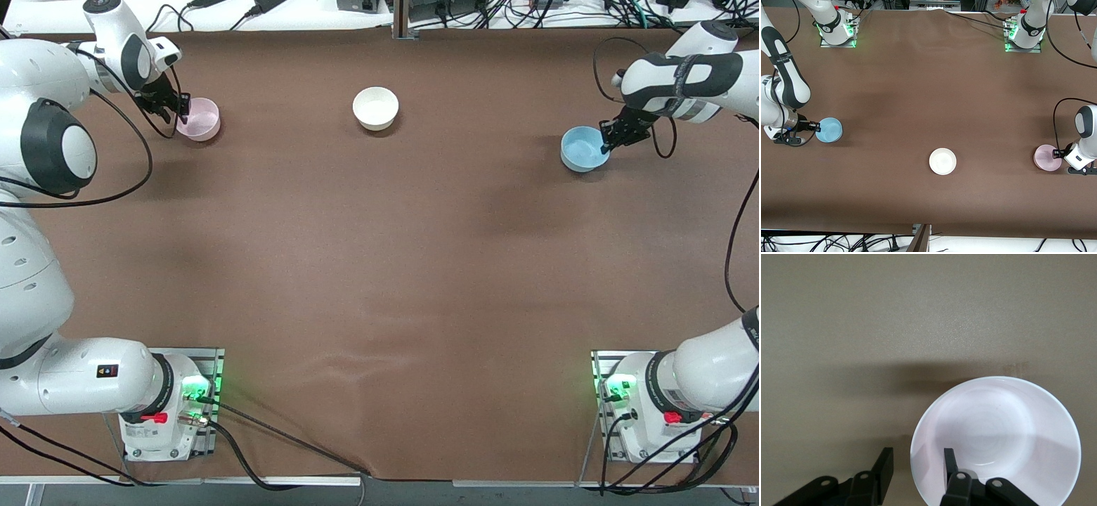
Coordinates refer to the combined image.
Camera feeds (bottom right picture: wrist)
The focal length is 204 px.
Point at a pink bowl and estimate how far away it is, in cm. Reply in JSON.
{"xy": [997, 433], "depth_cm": 18.1}
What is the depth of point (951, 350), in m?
0.177
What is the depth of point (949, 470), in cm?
12.6
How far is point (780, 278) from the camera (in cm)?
17.4
